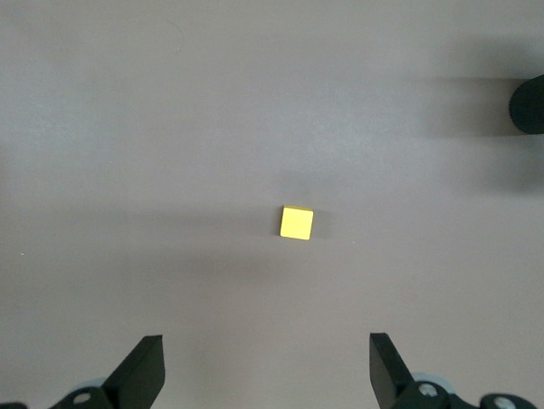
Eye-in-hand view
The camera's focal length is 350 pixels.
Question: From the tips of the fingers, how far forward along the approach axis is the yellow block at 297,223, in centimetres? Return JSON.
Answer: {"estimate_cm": 42.7}

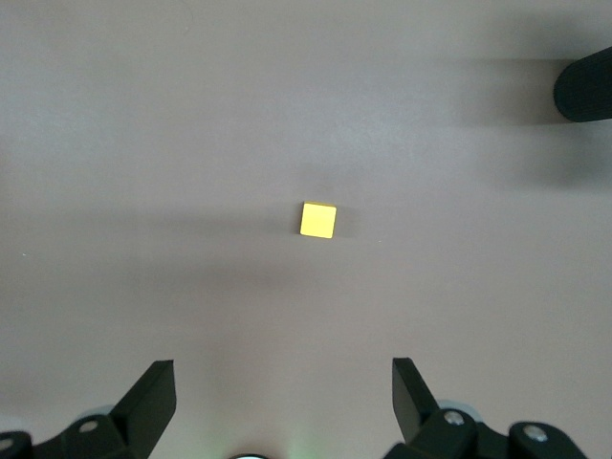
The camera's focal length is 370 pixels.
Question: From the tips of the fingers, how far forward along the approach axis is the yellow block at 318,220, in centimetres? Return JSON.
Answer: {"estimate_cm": 41.5}

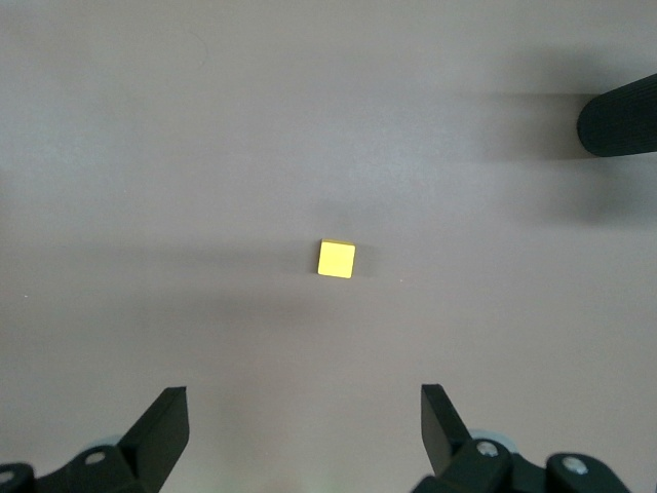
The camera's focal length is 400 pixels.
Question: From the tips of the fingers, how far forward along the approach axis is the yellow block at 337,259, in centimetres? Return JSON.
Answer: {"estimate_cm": 42.8}

